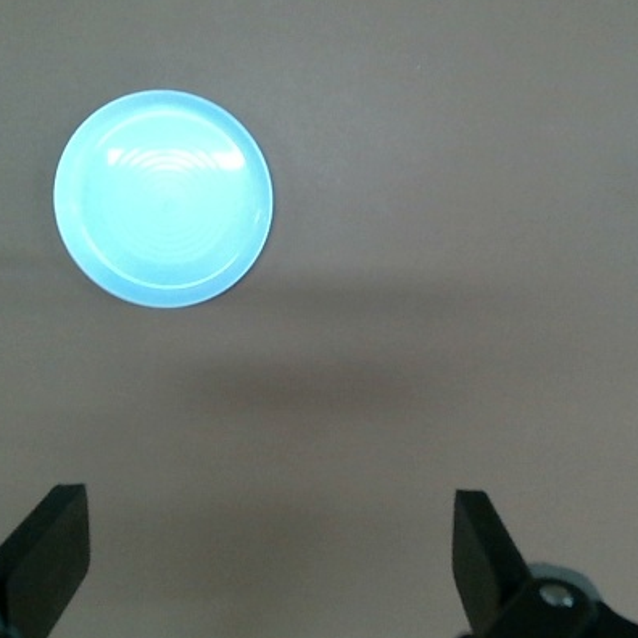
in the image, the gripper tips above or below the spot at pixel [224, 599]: above
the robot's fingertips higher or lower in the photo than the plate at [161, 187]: lower
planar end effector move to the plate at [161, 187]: 12.2 centimeters to the left, then 9.4 centimeters up
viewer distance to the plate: 54.5 centimeters
